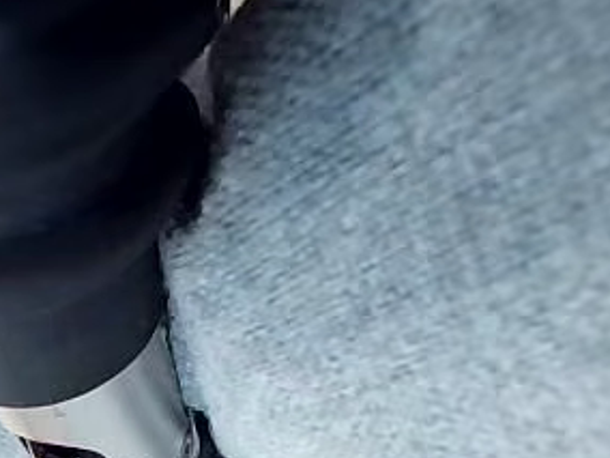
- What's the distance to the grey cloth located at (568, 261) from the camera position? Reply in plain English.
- The depth is 0.046 meters.
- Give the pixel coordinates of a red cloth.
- I don't see a red cloth.
